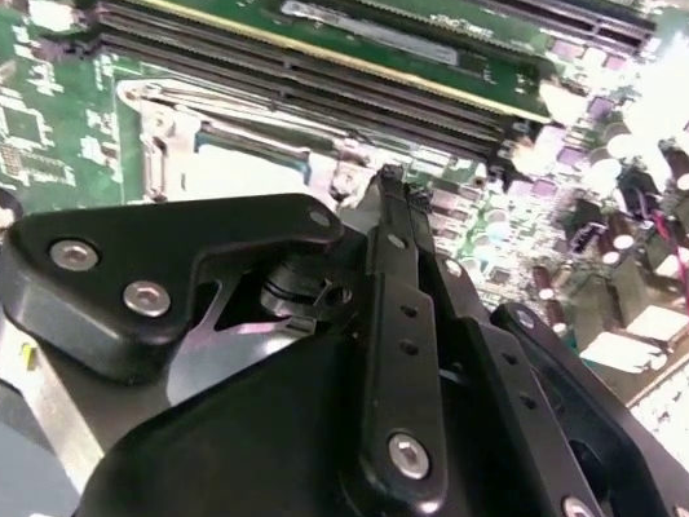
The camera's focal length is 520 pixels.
What's the depth to pixel [405, 17] in m? Leave out the unit.
=> 0.145
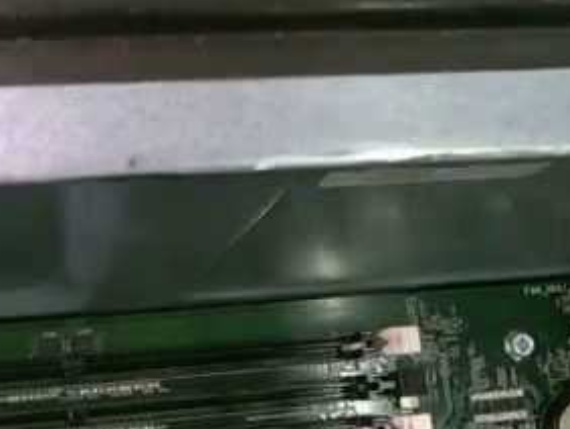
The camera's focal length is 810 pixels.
What's the depth to pixel [413, 361] in m? Leave out the unit.
=> 0.196
